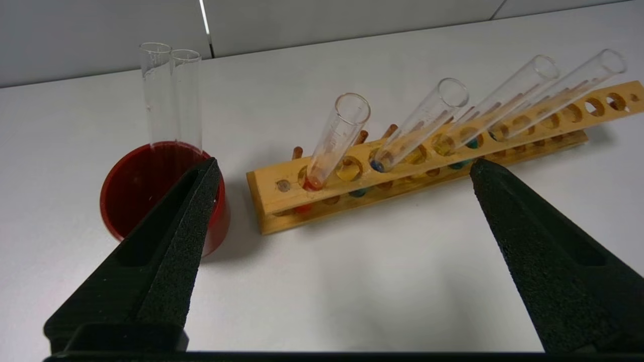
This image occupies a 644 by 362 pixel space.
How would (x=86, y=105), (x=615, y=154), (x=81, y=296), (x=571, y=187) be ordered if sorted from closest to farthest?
(x=81, y=296) → (x=86, y=105) → (x=571, y=187) → (x=615, y=154)

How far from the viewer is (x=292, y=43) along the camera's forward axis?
40.0cm

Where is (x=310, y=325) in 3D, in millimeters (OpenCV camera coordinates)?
(-8, 131, 289)

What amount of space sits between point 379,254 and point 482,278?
0.109 metres

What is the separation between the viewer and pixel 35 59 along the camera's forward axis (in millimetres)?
315

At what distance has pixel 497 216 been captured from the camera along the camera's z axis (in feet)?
0.345

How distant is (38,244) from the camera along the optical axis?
11.15 inches

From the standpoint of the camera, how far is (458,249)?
0.336m

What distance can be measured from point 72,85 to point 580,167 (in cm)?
59.7

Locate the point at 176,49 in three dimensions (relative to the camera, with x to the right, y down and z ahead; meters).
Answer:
(-0.156, -0.142, 0.354)

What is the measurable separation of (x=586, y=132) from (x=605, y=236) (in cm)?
13.9

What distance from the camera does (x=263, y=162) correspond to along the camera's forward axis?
341mm

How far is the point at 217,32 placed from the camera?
350mm

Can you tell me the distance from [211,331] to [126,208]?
0.126 metres

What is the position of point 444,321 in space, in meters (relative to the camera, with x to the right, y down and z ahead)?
(0.120, 0.136, 0.307)

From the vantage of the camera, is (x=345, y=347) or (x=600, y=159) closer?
(x=345, y=347)

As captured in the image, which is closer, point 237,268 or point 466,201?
point 237,268

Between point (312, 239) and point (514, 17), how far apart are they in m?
0.459

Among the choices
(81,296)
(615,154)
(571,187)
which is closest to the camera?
(81,296)

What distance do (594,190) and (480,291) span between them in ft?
0.688

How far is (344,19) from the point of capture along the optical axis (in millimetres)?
387

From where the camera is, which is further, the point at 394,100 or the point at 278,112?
the point at 394,100

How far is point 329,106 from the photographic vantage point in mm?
378
